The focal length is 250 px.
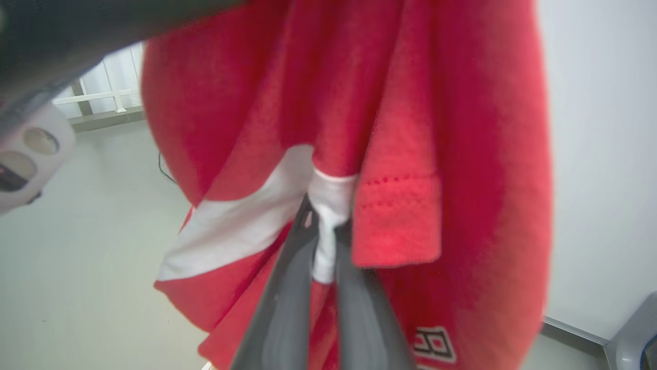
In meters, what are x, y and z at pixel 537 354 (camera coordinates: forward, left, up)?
(0.547, -0.488, -0.397)

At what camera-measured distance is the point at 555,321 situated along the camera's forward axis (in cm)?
54.4

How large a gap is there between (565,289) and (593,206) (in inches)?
7.87

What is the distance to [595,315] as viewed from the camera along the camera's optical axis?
491 millimetres

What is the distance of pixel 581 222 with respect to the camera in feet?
1.48

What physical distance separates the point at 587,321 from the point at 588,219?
25.4 centimetres

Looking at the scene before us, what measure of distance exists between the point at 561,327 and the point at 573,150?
0.42 m

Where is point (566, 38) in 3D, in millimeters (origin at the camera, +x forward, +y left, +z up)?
(372, -378, 227)

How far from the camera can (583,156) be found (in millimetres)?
414

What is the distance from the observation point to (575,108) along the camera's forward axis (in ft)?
1.30

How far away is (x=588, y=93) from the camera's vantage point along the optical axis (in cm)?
38.1

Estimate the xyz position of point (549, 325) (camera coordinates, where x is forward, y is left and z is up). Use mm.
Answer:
(558, -525, -336)

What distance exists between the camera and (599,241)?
444mm

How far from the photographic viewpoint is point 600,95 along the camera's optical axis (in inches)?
14.72

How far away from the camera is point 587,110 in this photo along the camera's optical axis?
15.34 inches
